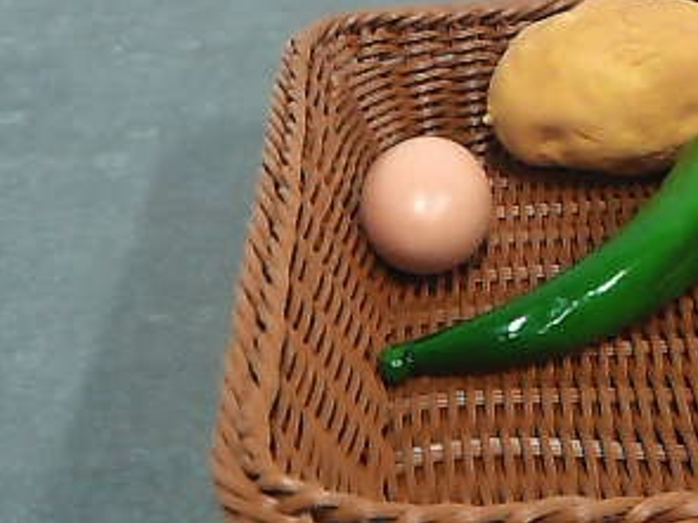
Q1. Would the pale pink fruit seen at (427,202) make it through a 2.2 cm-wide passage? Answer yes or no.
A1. No

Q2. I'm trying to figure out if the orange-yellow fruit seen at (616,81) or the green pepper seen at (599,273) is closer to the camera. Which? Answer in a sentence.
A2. Out of the orange-yellow fruit seen at (616,81) and the green pepper seen at (599,273), closest to the camera is the green pepper.

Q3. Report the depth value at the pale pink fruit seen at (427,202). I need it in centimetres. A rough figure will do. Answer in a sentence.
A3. In camera coordinates, the pale pink fruit seen at (427,202) has a depth of 33 cm.

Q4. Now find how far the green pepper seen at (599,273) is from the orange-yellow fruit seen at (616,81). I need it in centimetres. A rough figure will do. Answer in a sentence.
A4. As the crow flies, the orange-yellow fruit seen at (616,81) to the green pepper seen at (599,273) is 9 cm.

